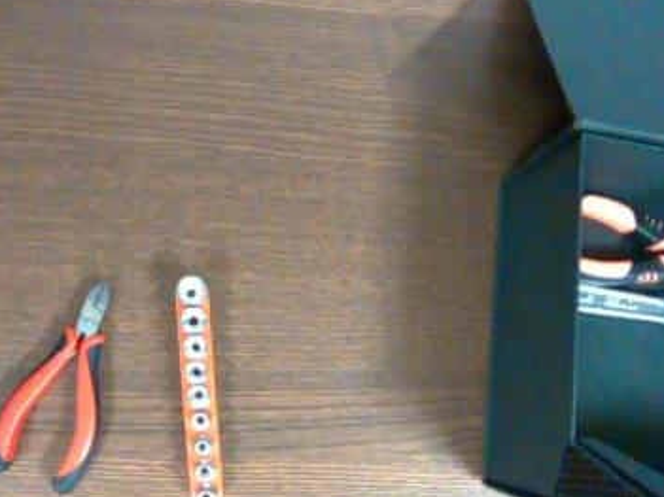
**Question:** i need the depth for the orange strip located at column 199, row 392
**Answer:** 318 mm

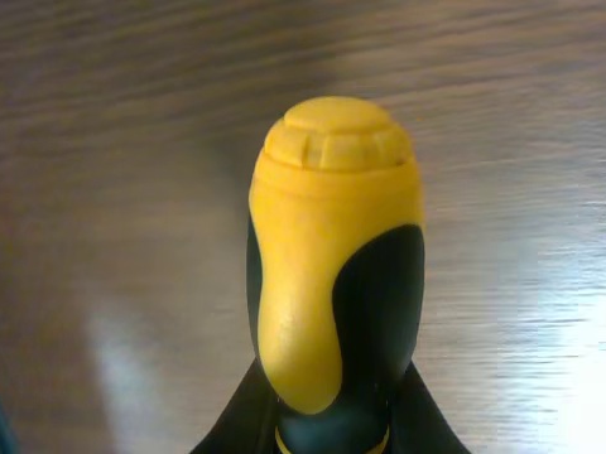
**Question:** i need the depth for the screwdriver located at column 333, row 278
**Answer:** 62 mm

